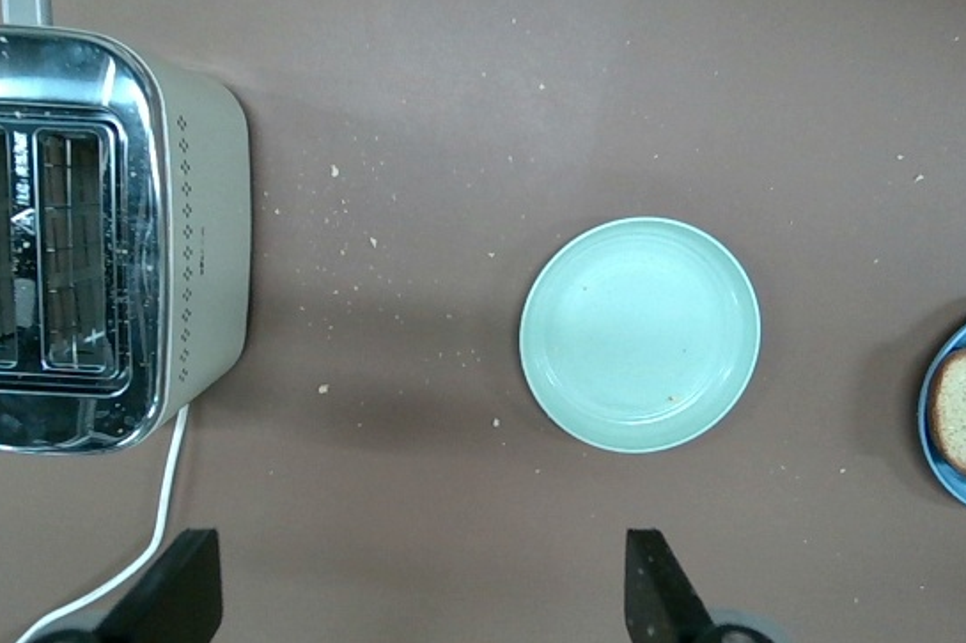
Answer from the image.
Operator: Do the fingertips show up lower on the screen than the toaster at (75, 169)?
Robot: Yes.
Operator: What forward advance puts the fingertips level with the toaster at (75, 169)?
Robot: It's 26.2 cm.
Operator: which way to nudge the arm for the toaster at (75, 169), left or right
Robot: Left for the toaster at (75, 169).
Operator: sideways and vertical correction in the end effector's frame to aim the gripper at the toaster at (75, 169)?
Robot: Go 23.0 cm left and 11.0 cm up.
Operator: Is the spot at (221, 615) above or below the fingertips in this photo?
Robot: The spot at (221, 615) appears below the fingertips in the photo.
